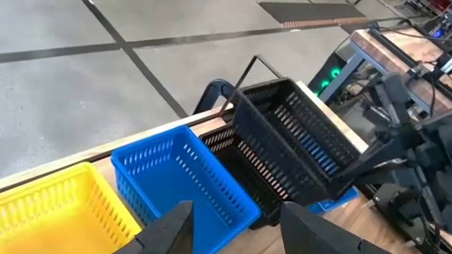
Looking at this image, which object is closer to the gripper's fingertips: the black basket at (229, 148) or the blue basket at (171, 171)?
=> The blue basket
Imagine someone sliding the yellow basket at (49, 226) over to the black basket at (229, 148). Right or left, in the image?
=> Right
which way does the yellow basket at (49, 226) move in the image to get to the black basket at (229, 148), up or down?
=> Up
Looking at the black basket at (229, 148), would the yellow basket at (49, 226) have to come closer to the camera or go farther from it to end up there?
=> Farther
